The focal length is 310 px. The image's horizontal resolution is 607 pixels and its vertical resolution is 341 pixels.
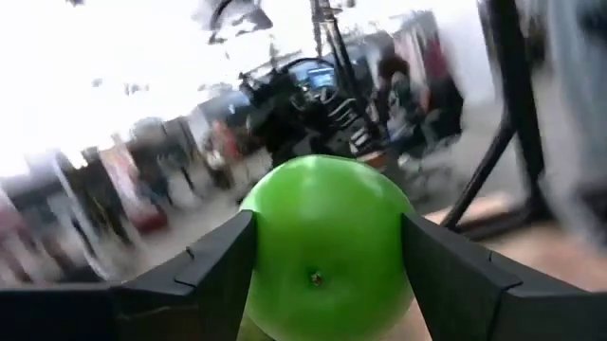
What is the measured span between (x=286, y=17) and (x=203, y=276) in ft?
12.905

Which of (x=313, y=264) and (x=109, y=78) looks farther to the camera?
(x=109, y=78)

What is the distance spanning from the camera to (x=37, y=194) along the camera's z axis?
3032mm

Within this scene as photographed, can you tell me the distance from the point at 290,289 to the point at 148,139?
3.736m

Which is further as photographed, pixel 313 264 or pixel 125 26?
pixel 125 26

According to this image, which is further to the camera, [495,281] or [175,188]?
[175,188]

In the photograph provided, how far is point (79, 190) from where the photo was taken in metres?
3.199

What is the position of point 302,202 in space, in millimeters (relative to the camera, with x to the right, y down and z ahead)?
(-1, 9, 96)

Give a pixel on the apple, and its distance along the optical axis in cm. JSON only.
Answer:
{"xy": [326, 248], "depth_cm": 9.1}

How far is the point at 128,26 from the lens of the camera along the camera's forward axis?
10.180ft

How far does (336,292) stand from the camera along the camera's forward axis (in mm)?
91

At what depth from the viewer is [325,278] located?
0.092m

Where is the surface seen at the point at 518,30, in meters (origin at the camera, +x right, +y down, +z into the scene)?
(0.368, -0.246, 0.524)

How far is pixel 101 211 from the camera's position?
329.0 cm

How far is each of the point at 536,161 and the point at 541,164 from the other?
0.034ft

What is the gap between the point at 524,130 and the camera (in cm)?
57.2

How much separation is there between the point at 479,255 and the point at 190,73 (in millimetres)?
3780

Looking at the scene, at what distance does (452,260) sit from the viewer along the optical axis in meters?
0.073
